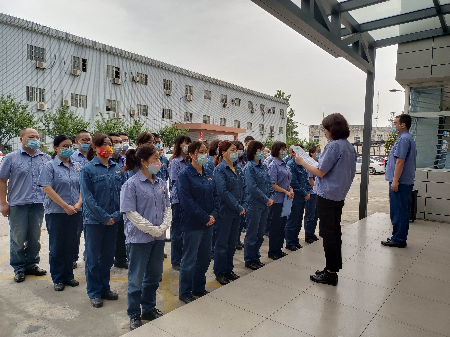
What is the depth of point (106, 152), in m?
3.020
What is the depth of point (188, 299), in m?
3.150
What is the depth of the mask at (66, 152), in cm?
337.7
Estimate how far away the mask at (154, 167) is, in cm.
275.4
